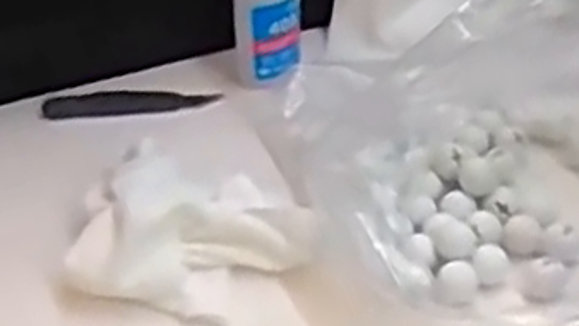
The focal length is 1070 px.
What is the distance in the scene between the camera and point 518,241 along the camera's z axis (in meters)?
0.451

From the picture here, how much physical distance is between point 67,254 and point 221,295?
0.062m

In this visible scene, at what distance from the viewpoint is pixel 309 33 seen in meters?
0.597

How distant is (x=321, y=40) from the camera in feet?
1.977

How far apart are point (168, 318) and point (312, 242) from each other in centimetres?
6.3

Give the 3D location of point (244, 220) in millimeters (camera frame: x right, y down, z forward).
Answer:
(-18, 23, 434)

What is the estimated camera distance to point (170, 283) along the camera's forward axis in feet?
1.397

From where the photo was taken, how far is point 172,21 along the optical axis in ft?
1.867

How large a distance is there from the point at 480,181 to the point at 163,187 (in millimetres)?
135

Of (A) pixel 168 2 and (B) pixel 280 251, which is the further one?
(A) pixel 168 2

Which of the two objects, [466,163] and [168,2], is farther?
[168,2]

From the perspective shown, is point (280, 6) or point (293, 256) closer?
point (293, 256)

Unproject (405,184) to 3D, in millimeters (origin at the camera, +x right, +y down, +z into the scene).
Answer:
(50, 9, 466)

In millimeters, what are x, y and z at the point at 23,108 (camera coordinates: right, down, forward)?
(-129, -27, 539)

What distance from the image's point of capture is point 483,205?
459mm

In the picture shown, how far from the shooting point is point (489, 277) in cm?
43.5

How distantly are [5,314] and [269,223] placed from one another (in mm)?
105

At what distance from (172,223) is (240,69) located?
0.470 feet

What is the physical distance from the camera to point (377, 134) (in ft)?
1.522

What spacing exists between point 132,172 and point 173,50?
0.482 feet

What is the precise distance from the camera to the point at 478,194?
46.1 cm
